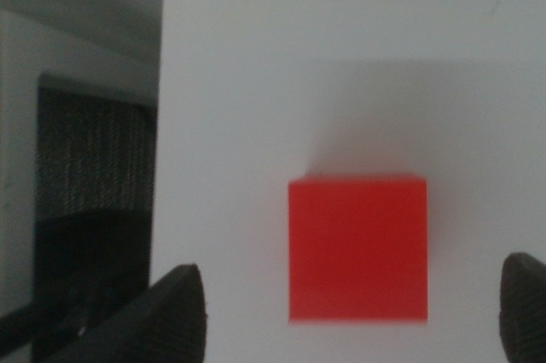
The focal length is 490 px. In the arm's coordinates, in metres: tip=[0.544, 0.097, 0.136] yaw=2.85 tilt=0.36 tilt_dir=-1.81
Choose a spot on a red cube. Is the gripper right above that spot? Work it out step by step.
Red cube: at (358, 249)
Where the gripper would land: (356, 260)
Offset right in the picture: about 0.001 m
Offset up in the picture: about 0.003 m
Picture right, in the arm's axes = (cos(yaw), sin(yaw)) = (cos(2.85), sin(2.85)) = (-0.958, 0.287)
Picture up, in the arm's axes = (-sin(yaw), cos(yaw)) = (-0.287, -0.958)
Move = offset right * picture right + offset up * picture up = 0.001 * (-0.958, 0.287) + 0.003 * (-0.287, -0.958) = (-0.002, -0.003) m
Target = tip + move = (0.544, 0.097) + (-0.002, -0.003) = (0.542, 0.094) m
Distance to move = sqrt((-0.002)^2 + (-0.003)^2) = 0.004 m
Lined up (within 0.02 m)? 0.004 < 0.02, so yes
